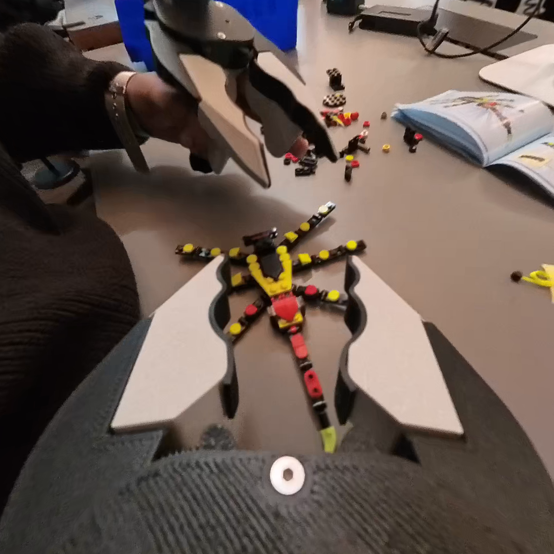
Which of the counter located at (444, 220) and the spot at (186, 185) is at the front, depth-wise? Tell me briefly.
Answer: The counter located at (444, 220), I think.
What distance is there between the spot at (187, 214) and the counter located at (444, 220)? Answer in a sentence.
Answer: They're about 0.242 meters apart.
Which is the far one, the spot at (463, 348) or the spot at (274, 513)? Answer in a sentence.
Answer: The farther one is the spot at (463, 348).
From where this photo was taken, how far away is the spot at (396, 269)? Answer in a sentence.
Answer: That's 0.220 meters.
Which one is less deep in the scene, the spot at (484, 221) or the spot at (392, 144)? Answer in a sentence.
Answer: The spot at (484, 221) is the nearer one.
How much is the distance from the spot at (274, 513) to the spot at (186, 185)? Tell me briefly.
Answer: About 0.319 meters apart.
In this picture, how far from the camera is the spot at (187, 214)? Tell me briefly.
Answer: Close to 0.288 meters.
